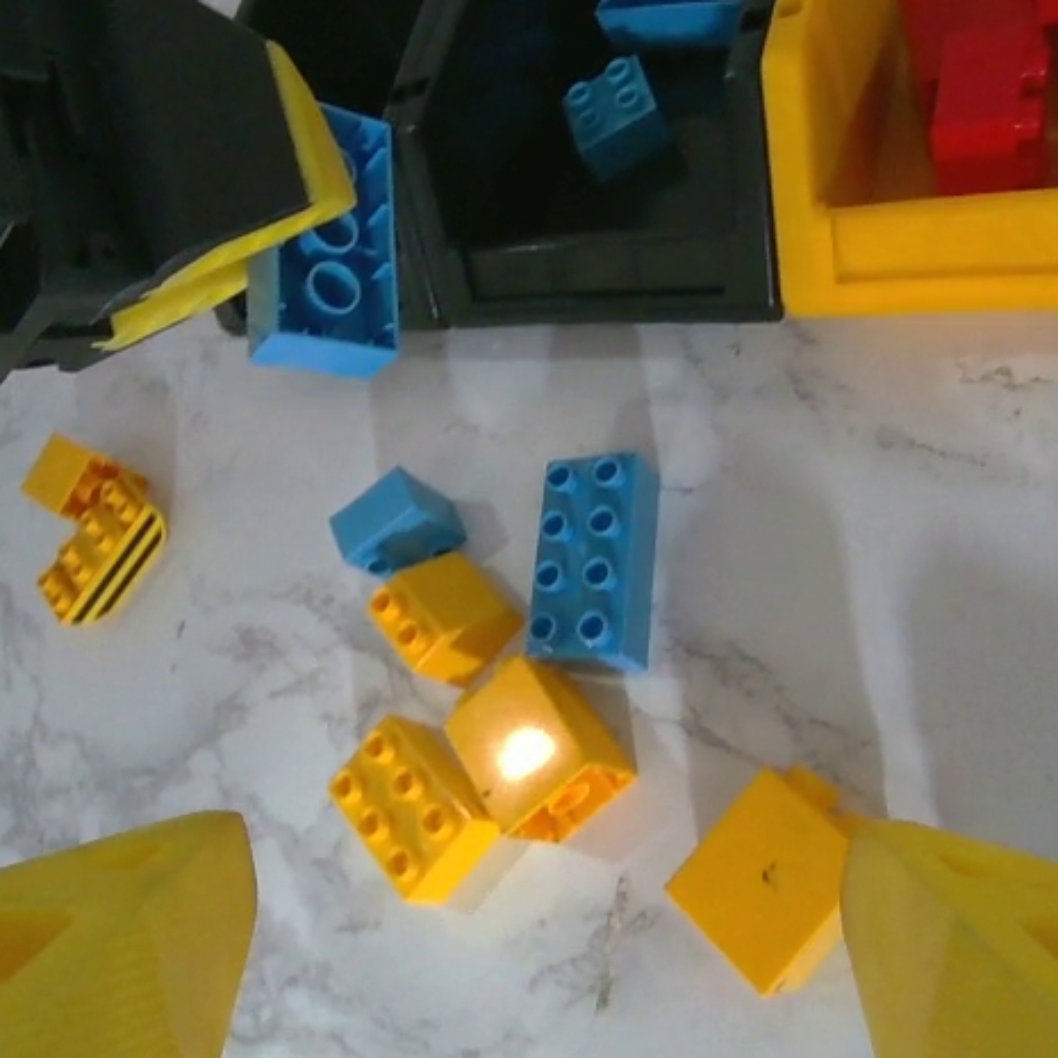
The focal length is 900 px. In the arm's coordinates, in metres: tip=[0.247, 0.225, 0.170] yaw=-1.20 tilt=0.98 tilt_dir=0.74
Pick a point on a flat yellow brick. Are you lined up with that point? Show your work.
Flat yellow brick: at (767, 879)
Spot straight below the gripper: (825, 911)
Error right in the picture ≈ -0.012 m
Error up in the picture ≈ 0.007 m
Picture right, in the arm's axes = (cos(yaw), sin(yaw)) = (cos(-1.20), sin(-1.20)) = (0.362, -0.932)
Picture up, in the arm's axes = (-sin(yaw), cos(yaw)) = (0.932, 0.362)
Move = error right × picture right + error up × picture up = -0.012 × (0.362, -0.932) + 0.007 × (0.932, 0.362) = (0.002, 0.014) m
Target = tip + move = (0.247, 0.225) + (0.002, 0.014) = (0.249, 0.239) m
Length of the move = √(0.002² + 0.014²) = 0.014 m
Lined up (within 0.02 m)? 0.014 < 0.02, so yes
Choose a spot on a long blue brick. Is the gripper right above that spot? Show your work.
Long blue brick: at (594, 556)
Spot straight below the gripper: (825, 911)
Error right in the picture ≈ -0.057 m
Error up in the picture ≈ 0.097 m
Picture right, in the arm's axes = (cos(yaw), sin(yaw)) = (cos(-1.20), sin(-1.20)) = (0.362, -0.932)
Picture up, in the arm's axes = (-sin(yaw), cos(yaw)) = (0.932, 0.362)
Move = error right × picture right + error up × picture up = -0.057 × (0.362, -0.932) + 0.097 × (0.932, 0.362) = (0.070, 0.088) m
Target = tip + move = (0.247, 0.225) + (0.070, 0.088) = (0.317, 0.313) m
Length of the move = √(0.070² + 0.088²) = 0.112 m
Lined up (within 0.02 m)? 0.112 ≥ 0.02, so no
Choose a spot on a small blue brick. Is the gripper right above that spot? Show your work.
Small blue brick: at (397, 519)
Spot straight below the gripper: (825, 911)
Error right in the picture ≈ -0.121 m
Error up in the picture ≈ 0.118 m
Picture right, in the arm's axes = (cos(yaw), sin(yaw)) = (cos(-1.20), sin(-1.20)) = (0.362, -0.932)
Picture up, in the arm's axes = (-sin(yaw), cos(yaw)) = (0.932, 0.362)
Move = error right × picture right + error up × picture up = -0.121 × (0.362, -0.932) + 0.118 × (0.932, 0.362) = (0.066, 0.155) m
Target = tip + move = (0.247, 0.225) + (0.066, 0.155) = (0.313, 0.380) m
Length of the move = √(0.066² + 0.155²) = 0.168 m
Lined up (within 0.02 m)? 0.168 ≥ 0.02, so no
